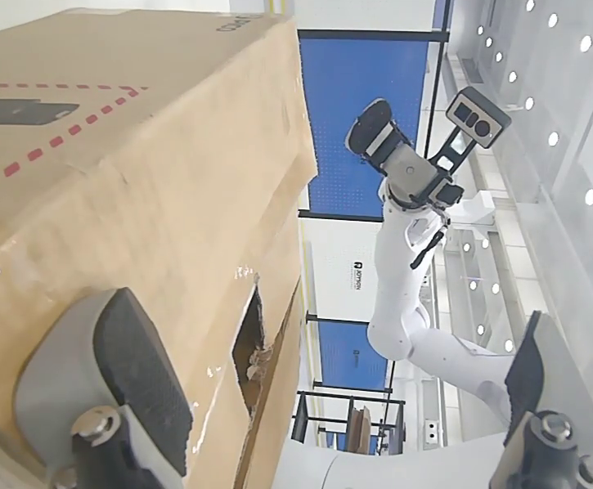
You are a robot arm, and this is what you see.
Operator: In this image, is the spot at [172, 464] over 0.03 m away from the camera? (Y/N)
Robot: Y.
Operator: What's the depth of the box seen at [89, 165] in this frame?
Robot: 0.10 m.
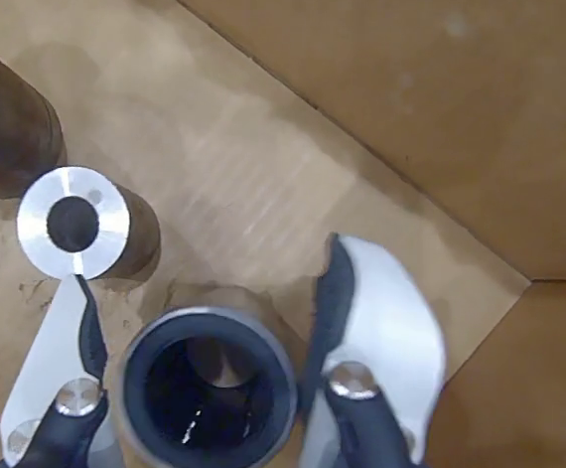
Operator: In this image, is the cardboard box seen at [399, 18] over 0.09 m away from the camera? (Y/N)
Robot: Y.
Operator: What's the depth of the spot at [442, 14] in this frame?
Robot: 0.11 m.
